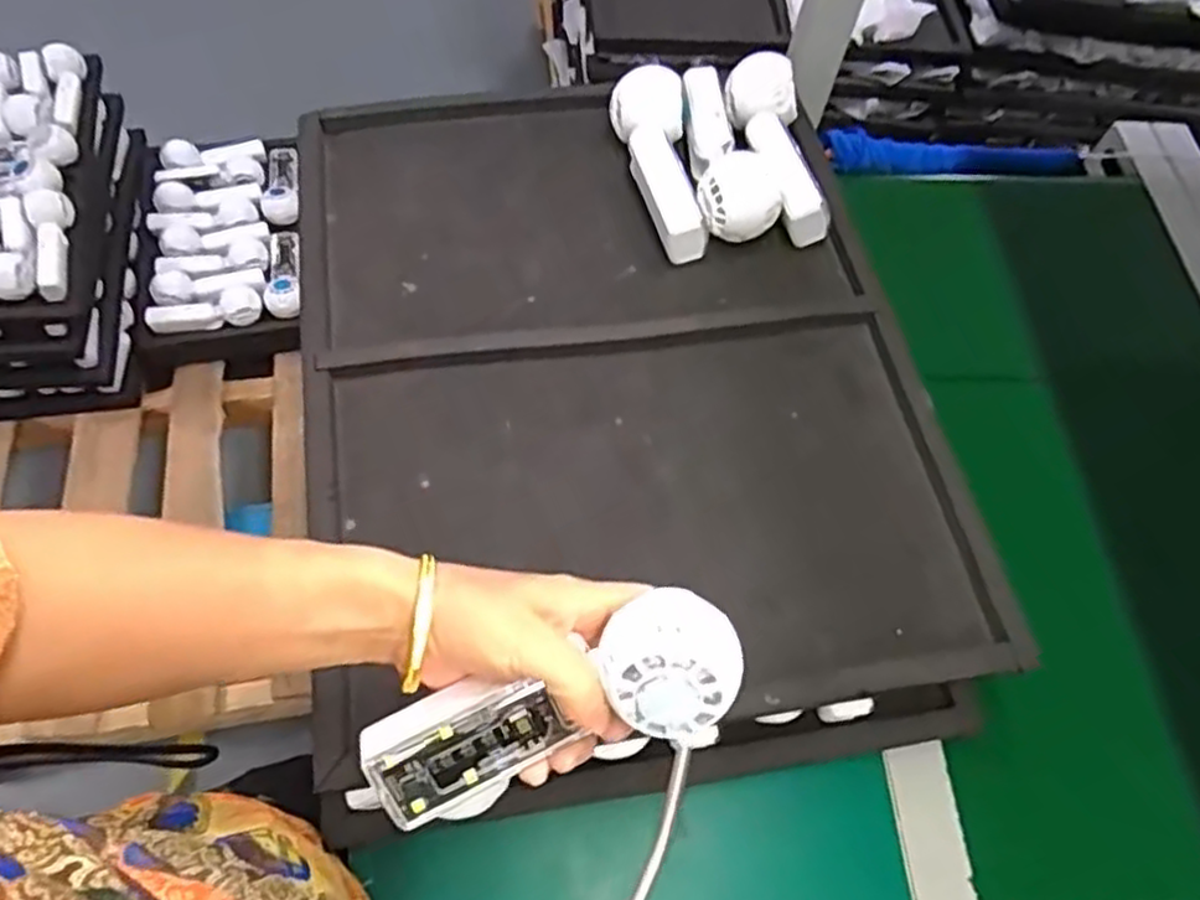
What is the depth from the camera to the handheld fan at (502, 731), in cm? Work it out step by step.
Edges: (381, 806), (736, 634)
Real span across the line of sight ≈ 17.9 cm
Span in the image = √((736 − 381)² + (806 − 634)²) = 394 px
Focal length ≈ 830 px
Depth = focal length × real span / span in the image = 830 × 17.9 / 394 = 37.7 cm
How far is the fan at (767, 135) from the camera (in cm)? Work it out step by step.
Edges: (750, 54), (801, 248)
Real span across the line of sight ≈ 15.8 cm
Span in the image = √((801 − 750)² + (248 − 54)²) = 201 px
Depth = focal length × real span / span in the image = 830 × 15.8 / 201 = 65.2 cm
